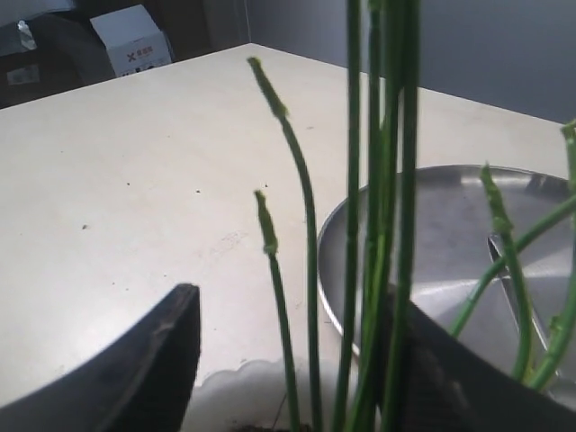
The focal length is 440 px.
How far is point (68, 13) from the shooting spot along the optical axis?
1915 mm

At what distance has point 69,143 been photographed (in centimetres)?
54.0

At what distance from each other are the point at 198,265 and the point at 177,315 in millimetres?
255

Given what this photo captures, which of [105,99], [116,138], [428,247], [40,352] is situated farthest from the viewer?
[105,99]

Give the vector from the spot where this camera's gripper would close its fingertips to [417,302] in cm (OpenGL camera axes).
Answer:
(8.8, -3.8, -17.8)

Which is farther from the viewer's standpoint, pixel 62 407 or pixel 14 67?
pixel 14 67

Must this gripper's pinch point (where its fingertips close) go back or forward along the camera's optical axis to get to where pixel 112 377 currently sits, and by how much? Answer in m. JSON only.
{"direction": "back", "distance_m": 0.047}

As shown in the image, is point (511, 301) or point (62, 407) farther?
point (511, 301)

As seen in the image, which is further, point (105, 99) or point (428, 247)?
point (105, 99)

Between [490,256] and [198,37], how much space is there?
1.892 meters

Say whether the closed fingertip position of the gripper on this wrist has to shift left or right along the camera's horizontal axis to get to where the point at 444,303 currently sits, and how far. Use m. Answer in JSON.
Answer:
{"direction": "right", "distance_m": 0.105}

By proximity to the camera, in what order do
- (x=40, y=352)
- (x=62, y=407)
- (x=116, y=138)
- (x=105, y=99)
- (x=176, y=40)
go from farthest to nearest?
(x=176, y=40) → (x=105, y=99) → (x=116, y=138) → (x=40, y=352) → (x=62, y=407)

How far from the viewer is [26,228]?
40.0cm

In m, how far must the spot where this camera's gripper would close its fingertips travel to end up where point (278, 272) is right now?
0.215

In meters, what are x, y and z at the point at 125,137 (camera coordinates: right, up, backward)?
(-0.198, 0.074, -0.546)

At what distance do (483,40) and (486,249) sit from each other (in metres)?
0.634

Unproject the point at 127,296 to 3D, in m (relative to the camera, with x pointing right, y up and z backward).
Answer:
(-0.115, -0.071, -0.323)

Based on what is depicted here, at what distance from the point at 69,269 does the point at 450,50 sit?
817mm

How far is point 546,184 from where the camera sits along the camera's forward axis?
0.373 meters

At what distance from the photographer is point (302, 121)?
0.549m

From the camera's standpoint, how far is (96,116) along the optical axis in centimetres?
60.6

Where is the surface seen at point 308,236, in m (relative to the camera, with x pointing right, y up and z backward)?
(0.017, -0.030, -0.347)

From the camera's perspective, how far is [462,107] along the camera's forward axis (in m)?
0.551

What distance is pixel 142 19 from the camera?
5.950 ft

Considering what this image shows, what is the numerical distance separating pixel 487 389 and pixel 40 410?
0.218 feet

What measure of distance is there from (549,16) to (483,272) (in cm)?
60.6

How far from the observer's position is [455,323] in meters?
0.277
